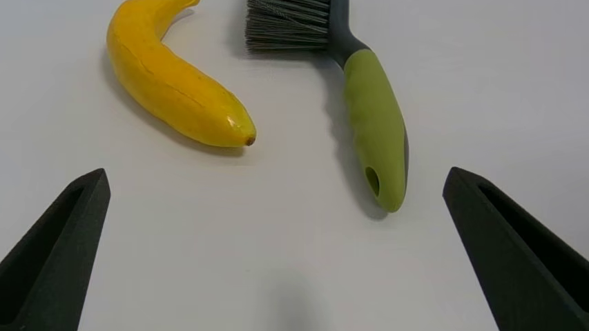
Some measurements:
Which one is more in the foreground, the banana at x=177, y=76 or the point at x=372, y=3?
the banana at x=177, y=76
Compare the depth of the point at x=126, y=101 and the point at x=5, y=169; which is closer to the camera?
the point at x=5, y=169
Depth check: which is nearer the camera, the point at x=165, y=269 or the brush at x=364, y=79?
the point at x=165, y=269
Now find how far the banana at x=177, y=76 is from the point at x=126, y=101. Measure in centimeters. No need to be exact. Write numbers in words.
five centimetres
Quick one: depth of the point at x=346, y=224 (centimeters)? No need to be exact. Write numbers in words.
twenty-two centimetres
